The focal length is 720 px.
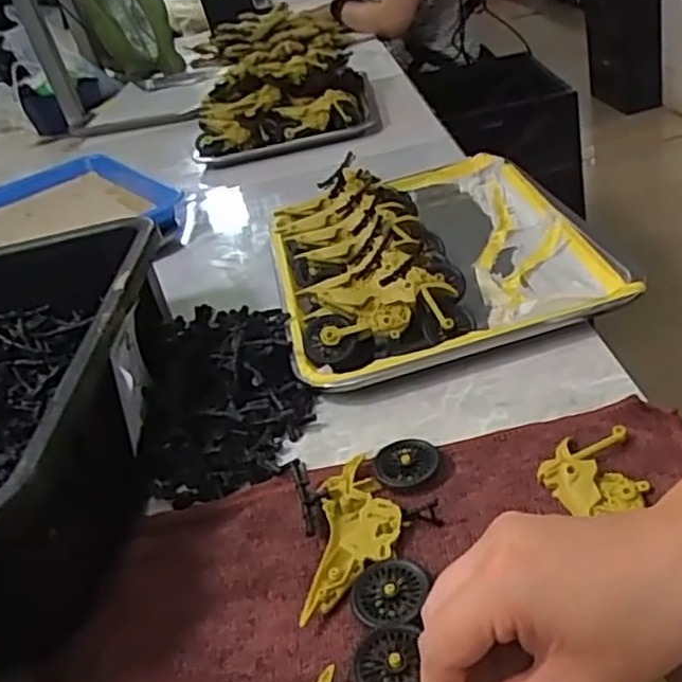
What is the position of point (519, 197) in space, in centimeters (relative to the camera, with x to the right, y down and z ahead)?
(17.5, -14.1, 69.3)

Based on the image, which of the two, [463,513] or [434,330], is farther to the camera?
[434,330]

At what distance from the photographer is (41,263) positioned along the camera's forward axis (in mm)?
628

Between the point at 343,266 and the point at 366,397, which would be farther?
the point at 343,266

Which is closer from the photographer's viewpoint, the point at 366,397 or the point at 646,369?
the point at 366,397

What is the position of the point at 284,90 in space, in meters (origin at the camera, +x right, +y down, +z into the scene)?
(-0.077, -0.354, 1.037)

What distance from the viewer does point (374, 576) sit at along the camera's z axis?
1.146ft

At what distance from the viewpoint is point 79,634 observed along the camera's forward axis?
370mm

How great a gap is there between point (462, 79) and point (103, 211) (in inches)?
46.11

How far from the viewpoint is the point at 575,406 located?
43.6cm

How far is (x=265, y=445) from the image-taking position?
46.9 centimetres

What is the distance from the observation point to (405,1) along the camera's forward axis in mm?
1717

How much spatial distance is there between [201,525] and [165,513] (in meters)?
0.04

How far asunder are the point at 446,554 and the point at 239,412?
0.18 m

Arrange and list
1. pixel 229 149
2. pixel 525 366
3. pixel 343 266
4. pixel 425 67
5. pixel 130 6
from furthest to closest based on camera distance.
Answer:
1. pixel 425 67
2. pixel 130 6
3. pixel 229 149
4. pixel 343 266
5. pixel 525 366

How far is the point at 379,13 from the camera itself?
1.72 metres

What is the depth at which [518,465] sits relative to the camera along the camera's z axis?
1.292ft

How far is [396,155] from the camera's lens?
92.2 cm

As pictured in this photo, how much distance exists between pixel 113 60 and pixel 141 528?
60.14 inches

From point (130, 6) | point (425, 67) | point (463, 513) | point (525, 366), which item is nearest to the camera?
point (463, 513)

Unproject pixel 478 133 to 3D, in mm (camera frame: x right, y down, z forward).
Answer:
(275, -413, 1416)

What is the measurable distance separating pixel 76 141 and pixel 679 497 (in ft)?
4.43

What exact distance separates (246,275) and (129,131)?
726 millimetres
